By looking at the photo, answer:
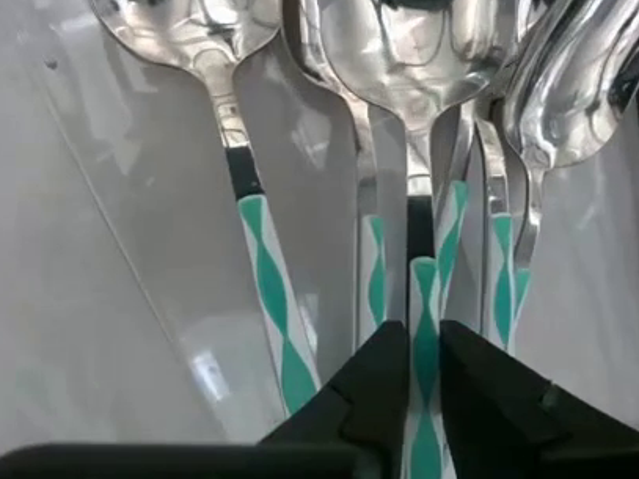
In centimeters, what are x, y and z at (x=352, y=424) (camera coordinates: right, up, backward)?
(0.4, -2.3, -6.2)

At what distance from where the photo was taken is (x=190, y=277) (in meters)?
0.13

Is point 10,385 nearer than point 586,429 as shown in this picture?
No

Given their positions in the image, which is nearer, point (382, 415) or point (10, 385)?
point (382, 415)

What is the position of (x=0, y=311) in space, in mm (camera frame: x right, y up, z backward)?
(-73, -17, -123)

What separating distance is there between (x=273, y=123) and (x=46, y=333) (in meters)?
0.07

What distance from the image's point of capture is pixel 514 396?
6.8cm

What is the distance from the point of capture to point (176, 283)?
12.9 centimetres

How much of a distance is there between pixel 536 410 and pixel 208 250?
8.6cm

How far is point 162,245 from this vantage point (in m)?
0.13

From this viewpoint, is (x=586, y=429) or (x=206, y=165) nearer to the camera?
(x=586, y=429)

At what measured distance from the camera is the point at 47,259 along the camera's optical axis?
123 mm

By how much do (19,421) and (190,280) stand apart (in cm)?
5.3

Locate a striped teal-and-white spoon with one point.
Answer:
[424,307]

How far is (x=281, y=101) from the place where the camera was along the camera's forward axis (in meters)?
0.12

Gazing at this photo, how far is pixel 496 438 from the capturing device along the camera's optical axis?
0.07m

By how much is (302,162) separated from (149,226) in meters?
0.04

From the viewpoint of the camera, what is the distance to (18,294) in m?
0.12
